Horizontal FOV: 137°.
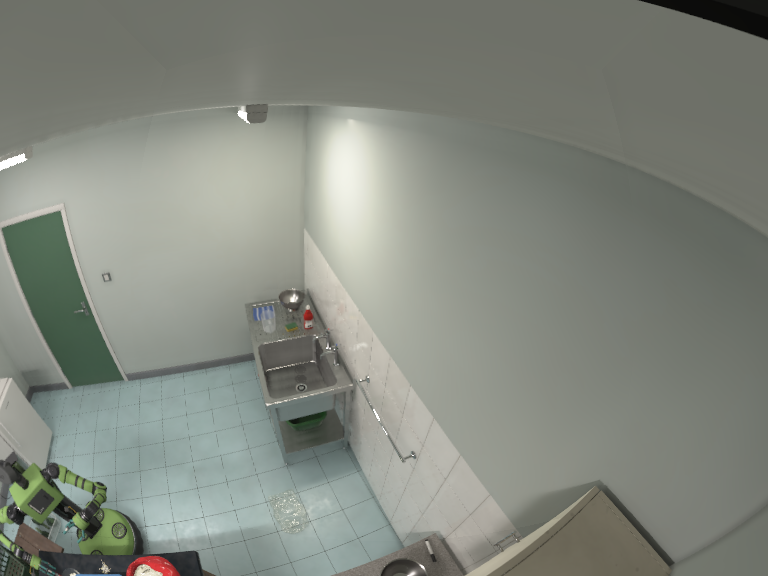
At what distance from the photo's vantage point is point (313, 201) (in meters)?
2.454

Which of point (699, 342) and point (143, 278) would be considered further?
point (143, 278)

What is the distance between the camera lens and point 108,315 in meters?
2.307

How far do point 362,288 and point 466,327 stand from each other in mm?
859

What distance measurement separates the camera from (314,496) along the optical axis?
2159 millimetres

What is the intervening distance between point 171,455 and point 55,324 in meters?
1.804

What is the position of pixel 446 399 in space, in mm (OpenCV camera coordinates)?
(237, 423, 1156)

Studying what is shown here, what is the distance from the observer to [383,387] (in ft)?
5.593

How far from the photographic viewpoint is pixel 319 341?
247.1cm

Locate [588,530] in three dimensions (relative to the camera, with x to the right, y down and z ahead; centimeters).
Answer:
(43.3, 51.3, 44.6)

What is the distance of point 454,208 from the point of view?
0.963 metres

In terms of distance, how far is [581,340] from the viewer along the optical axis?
2.034 feet

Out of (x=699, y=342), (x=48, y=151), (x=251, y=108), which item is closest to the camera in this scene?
(x=699, y=342)

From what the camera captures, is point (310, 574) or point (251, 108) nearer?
point (251, 108)

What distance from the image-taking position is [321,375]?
253.2cm

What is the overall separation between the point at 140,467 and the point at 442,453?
266.0 centimetres

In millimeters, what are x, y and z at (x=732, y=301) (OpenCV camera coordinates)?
(574, 22, 305)

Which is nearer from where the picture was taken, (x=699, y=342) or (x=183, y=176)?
(x=699, y=342)

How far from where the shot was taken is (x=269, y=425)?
2.683m

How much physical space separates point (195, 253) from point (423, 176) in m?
2.298

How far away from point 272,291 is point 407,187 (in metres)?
2.262

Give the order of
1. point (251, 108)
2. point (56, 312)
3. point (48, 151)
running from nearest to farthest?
point (251, 108) → point (48, 151) → point (56, 312)

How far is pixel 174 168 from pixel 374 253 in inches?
73.56
